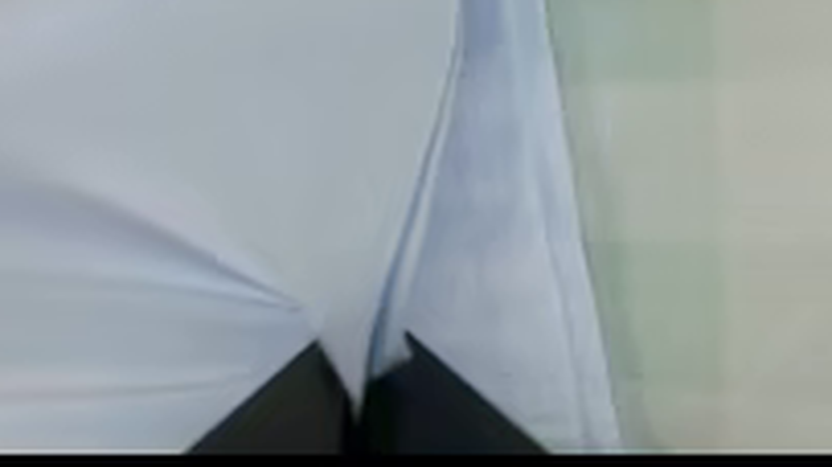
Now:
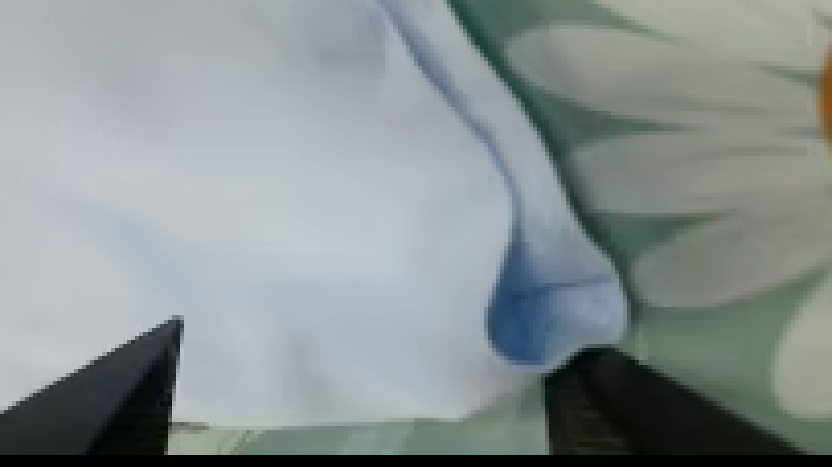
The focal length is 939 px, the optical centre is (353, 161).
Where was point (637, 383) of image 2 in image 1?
on the gripper
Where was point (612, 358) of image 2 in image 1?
on the gripper
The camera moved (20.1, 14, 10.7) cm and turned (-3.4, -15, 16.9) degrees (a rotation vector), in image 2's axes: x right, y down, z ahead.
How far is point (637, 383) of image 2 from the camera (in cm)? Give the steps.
In image 1: it moves with the camera, so can't triangulate
Depth ≈ 15.8 cm
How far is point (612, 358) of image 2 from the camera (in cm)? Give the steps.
In image 1: it moves with the camera, so can't triangulate
Depth ≈ 16.9 cm
